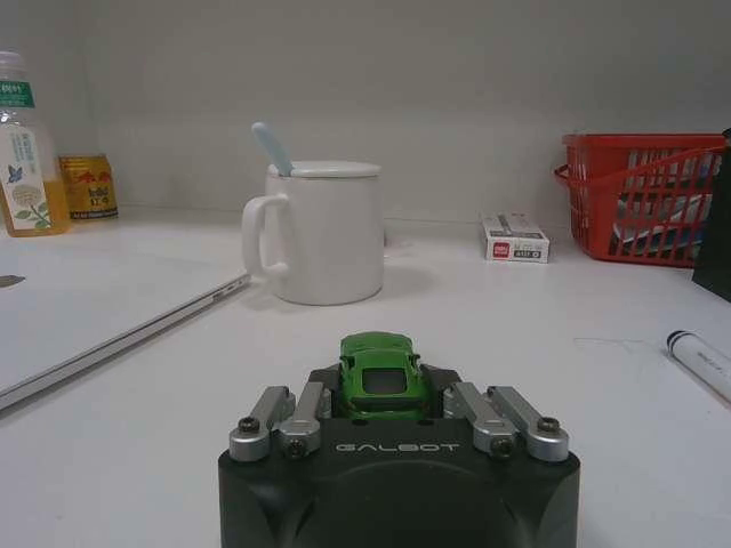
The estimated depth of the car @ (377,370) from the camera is 18.7 cm.
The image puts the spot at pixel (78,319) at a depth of 26.8 cm.
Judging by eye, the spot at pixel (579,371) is 23.5 cm from the camera.
